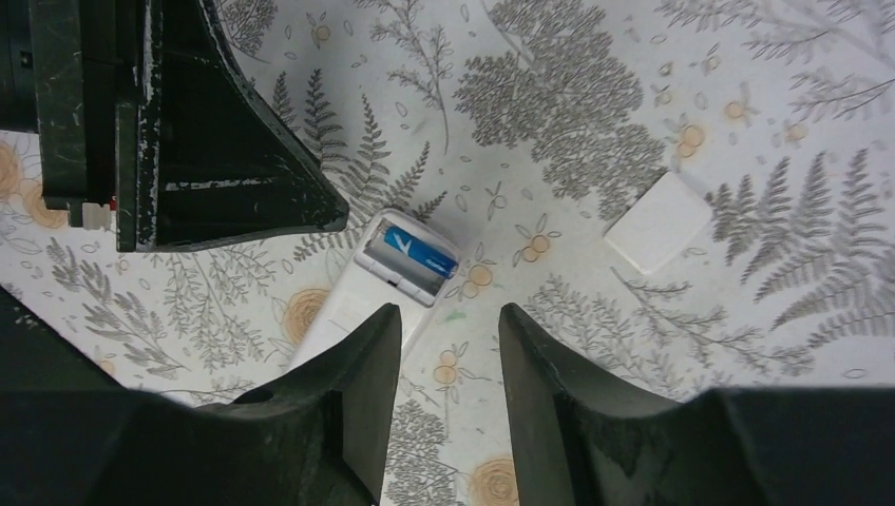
hand lined up w/ the blue battery to within 1in? (yes/no) Answer: No.
After going 4in forward, am I still short of the blue battery? (yes/no) Answer: No.
